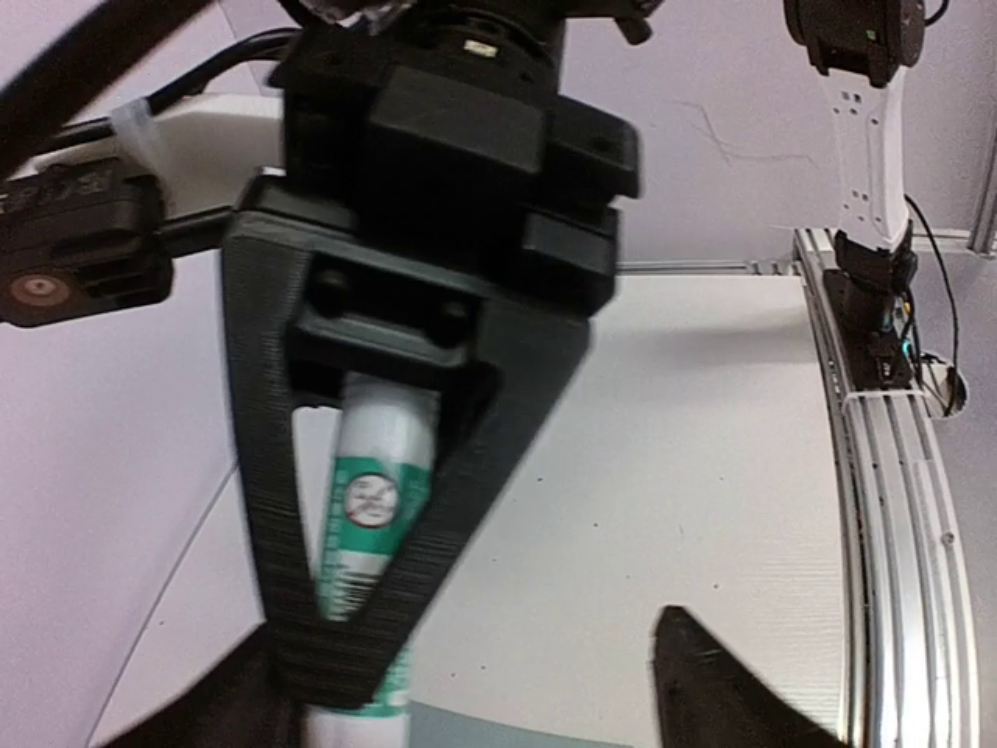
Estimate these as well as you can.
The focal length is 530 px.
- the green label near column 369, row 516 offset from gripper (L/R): left by 0.7 in
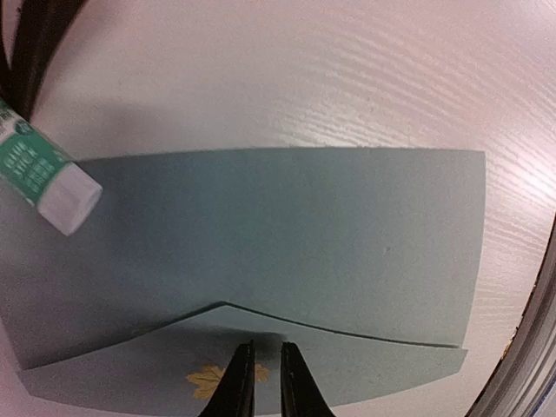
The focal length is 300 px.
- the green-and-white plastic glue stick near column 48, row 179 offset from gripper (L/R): left by 2.6 in
